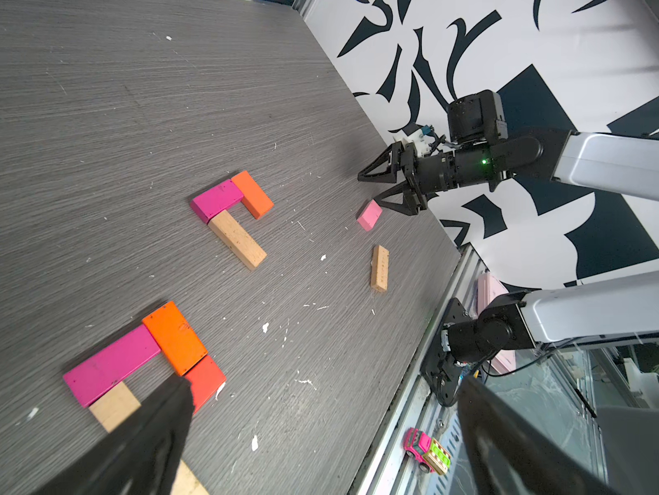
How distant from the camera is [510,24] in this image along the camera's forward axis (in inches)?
20.73

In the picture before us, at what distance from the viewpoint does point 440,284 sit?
59.4 centimetres

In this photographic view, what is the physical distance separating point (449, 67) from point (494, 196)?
11.51 inches

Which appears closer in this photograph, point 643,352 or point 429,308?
point 429,308

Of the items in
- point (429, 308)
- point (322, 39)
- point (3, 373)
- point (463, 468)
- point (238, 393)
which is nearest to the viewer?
point (3, 373)

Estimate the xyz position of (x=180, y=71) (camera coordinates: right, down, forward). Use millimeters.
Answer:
(-221, -244, 390)

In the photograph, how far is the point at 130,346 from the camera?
23.3 cm

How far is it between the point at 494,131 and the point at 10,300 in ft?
1.79

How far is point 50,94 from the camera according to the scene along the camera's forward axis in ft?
0.91

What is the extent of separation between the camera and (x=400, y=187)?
51.0 centimetres

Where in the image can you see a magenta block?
(111, 365)

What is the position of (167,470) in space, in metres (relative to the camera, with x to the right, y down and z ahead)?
(-0.049, 0.063, 0.083)

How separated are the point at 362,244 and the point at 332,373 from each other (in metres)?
0.21

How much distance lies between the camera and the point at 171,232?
0.30 metres

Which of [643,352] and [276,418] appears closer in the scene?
[276,418]

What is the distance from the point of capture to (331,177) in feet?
1.67

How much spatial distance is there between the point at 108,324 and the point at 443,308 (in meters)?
0.54

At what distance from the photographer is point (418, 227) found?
0.63 meters
